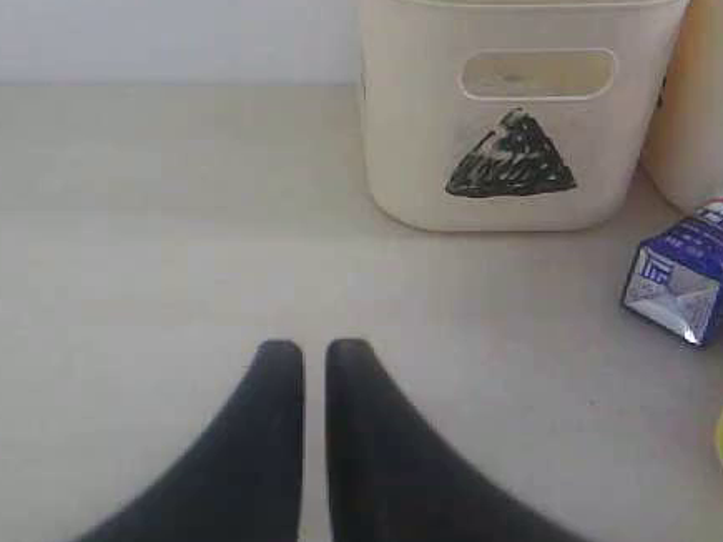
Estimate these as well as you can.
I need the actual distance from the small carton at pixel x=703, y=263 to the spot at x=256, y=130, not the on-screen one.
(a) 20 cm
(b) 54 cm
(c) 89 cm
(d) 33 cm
d

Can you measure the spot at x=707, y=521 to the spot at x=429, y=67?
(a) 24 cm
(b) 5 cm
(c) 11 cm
a

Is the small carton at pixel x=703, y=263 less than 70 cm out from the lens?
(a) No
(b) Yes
b

